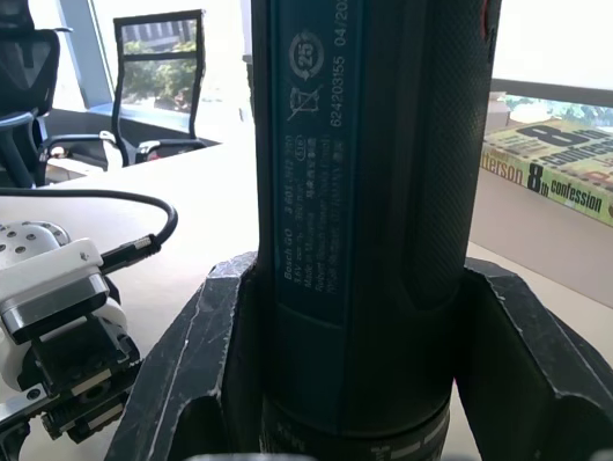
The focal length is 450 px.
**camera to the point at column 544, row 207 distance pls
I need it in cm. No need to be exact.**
The camera is 47 cm from the point at column 544, row 207.

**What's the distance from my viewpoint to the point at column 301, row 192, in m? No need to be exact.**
0.07 m from the camera.

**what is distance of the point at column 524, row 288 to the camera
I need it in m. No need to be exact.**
Somewhere near 0.07 m.

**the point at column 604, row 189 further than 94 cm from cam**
No

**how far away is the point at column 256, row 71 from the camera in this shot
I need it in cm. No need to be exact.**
Its depth is about 7 cm.

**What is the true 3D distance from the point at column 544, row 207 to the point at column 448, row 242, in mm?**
468 mm

